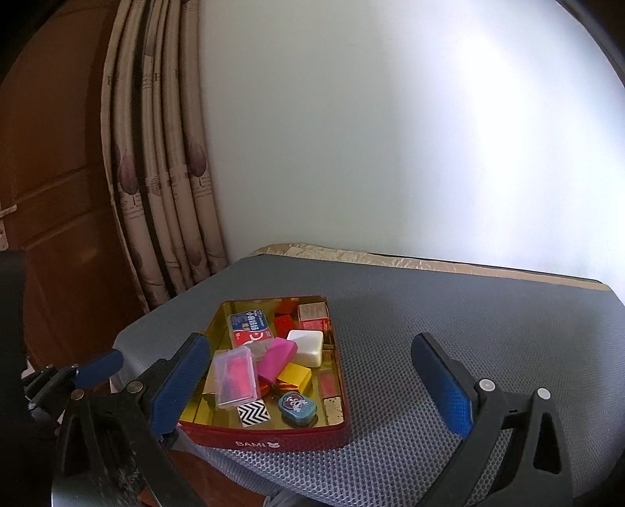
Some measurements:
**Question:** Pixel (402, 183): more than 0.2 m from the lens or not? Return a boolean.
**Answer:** true

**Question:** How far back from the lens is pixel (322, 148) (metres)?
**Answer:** 0.618 m

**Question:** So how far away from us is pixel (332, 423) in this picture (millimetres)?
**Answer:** 198 mm

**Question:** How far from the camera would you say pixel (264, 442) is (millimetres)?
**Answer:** 175 mm

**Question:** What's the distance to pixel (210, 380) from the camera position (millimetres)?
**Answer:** 253 mm

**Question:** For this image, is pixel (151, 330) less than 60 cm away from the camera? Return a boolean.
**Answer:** true

